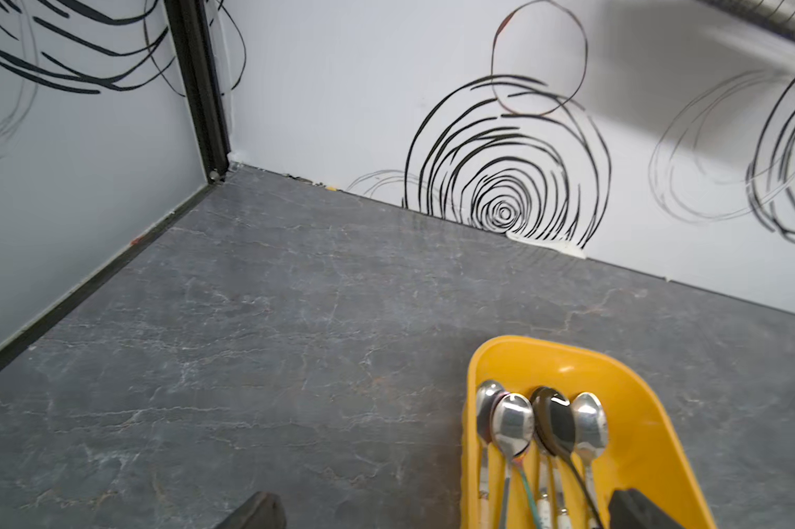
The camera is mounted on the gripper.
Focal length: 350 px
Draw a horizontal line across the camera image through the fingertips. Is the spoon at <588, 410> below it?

no

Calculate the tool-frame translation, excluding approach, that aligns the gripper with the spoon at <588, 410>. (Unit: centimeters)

13.0 right, then 13.3 down

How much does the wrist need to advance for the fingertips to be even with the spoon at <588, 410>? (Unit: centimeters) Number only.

17.9

